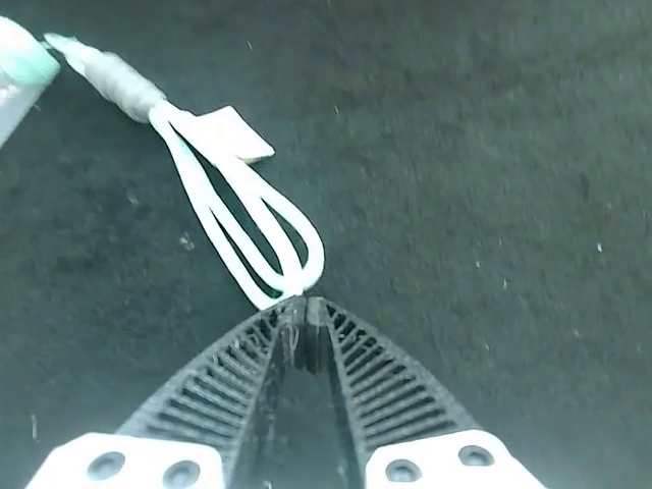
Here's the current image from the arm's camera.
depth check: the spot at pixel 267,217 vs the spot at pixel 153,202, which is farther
The spot at pixel 153,202

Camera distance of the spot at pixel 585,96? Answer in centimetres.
20.9 cm

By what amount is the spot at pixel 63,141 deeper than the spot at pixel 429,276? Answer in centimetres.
5.8 cm

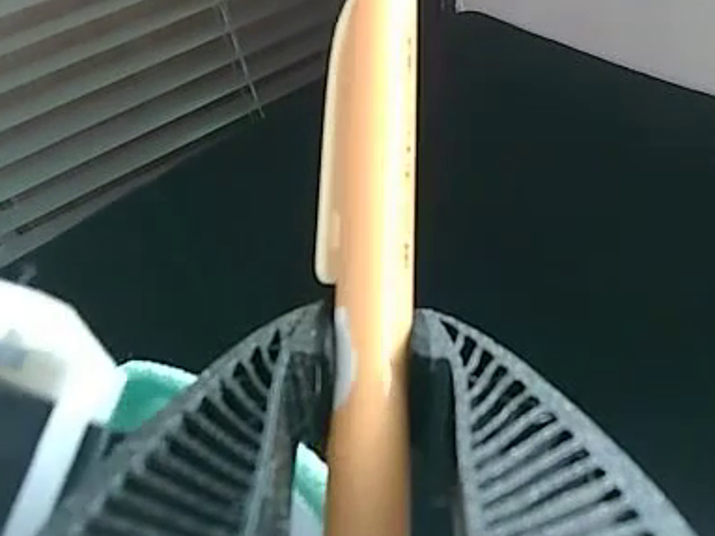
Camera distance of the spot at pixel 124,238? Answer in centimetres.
65.2 cm

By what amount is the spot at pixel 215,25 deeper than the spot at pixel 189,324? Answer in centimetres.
11.0 cm

